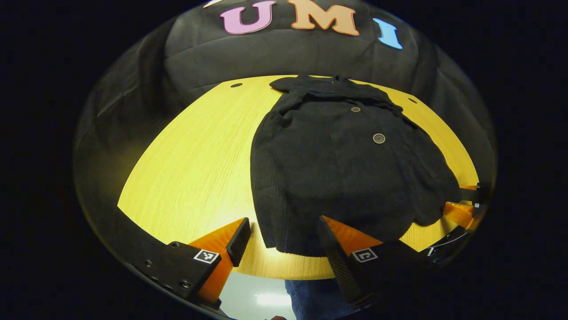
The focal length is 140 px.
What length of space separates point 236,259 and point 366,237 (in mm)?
107

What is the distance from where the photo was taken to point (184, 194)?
15.9 centimetres

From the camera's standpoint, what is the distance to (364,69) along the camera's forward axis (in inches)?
16.54

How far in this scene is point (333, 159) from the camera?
6.99 inches

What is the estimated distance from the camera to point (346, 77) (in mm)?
503

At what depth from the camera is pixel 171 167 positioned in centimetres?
19.2

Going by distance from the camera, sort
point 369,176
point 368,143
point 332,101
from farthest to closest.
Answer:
point 332,101 > point 368,143 > point 369,176

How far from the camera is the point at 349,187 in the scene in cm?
14.7

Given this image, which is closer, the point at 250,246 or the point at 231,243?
the point at 231,243

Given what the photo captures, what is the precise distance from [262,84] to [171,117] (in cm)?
63.5

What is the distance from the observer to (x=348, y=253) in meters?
0.069

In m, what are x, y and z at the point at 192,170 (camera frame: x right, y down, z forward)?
(-0.144, 0.016, 0.187)

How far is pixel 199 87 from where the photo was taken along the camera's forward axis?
0.602 metres

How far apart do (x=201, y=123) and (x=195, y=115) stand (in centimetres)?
7.5

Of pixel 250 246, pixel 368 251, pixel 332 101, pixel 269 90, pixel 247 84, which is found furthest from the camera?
pixel 247 84

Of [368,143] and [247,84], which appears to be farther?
[247,84]

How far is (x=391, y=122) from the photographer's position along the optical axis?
8.79 inches

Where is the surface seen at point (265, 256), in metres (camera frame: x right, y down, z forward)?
(-0.020, 0.109, 0.111)

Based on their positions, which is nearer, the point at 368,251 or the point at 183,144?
the point at 368,251

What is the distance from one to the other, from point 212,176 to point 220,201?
1.85 inches

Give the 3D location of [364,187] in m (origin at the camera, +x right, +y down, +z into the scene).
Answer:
(0.093, 0.035, 0.143)

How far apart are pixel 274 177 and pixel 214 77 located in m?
0.782

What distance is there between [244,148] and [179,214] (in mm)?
153
